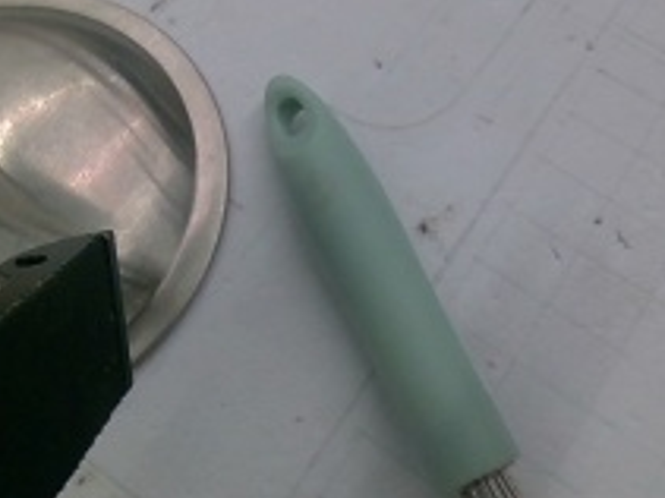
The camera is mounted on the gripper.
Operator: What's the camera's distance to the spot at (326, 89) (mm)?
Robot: Depth: 219 mm.
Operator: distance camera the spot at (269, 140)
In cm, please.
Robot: It's 21.3 cm away.
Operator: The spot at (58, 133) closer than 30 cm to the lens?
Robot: yes
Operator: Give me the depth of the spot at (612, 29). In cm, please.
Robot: Its depth is about 22.1 cm.
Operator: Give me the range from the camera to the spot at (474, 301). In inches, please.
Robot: About 7.6 in from the camera.
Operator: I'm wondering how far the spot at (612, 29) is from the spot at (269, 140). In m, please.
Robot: About 0.121 m apart.
